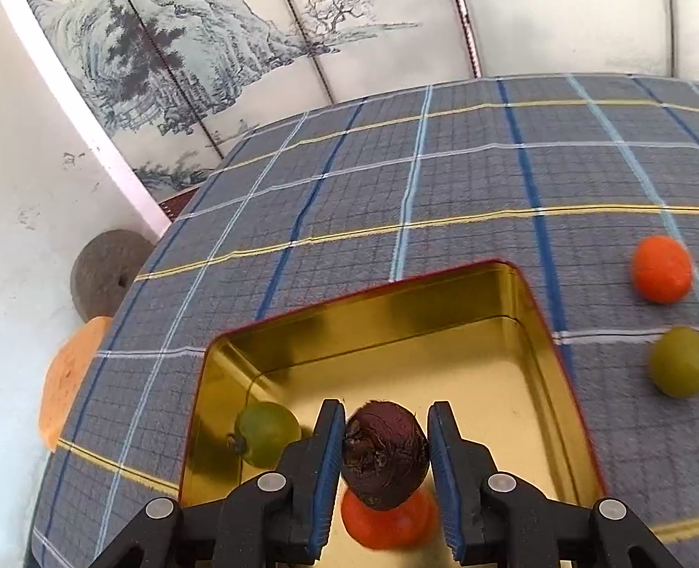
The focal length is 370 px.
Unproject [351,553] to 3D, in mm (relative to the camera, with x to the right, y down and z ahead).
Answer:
(-2, 128, 145)

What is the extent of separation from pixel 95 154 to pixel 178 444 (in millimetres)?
1667

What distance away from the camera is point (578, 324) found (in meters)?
0.18

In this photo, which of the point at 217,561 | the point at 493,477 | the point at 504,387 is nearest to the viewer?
the point at 217,561

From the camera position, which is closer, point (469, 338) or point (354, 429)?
point (354, 429)

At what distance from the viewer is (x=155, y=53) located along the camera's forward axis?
984 millimetres

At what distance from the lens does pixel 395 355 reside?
209mm

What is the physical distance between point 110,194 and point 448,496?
5.959 ft

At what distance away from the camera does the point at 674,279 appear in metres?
0.15

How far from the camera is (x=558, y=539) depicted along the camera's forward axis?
0.05 meters

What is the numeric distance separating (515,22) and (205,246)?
75.6 cm

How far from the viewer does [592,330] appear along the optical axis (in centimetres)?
17.3

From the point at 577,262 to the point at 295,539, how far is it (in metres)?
0.22

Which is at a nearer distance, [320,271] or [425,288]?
[425,288]

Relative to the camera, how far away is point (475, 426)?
0.544 ft

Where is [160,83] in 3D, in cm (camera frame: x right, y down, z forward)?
(-69.0, -72.9, 108.0)

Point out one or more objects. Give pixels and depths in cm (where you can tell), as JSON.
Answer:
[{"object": "gold tin", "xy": [528, 341]}, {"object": "painted folding screen", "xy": [321, 0], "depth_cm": 78.4}, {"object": "dark brown wrinkled fruit", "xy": [385, 453], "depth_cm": 10.3}, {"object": "orange fruit", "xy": [389, 520], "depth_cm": 12.7}, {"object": "green fruit", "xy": [267, 432], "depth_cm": 17.4}]

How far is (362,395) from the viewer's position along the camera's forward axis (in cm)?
20.1
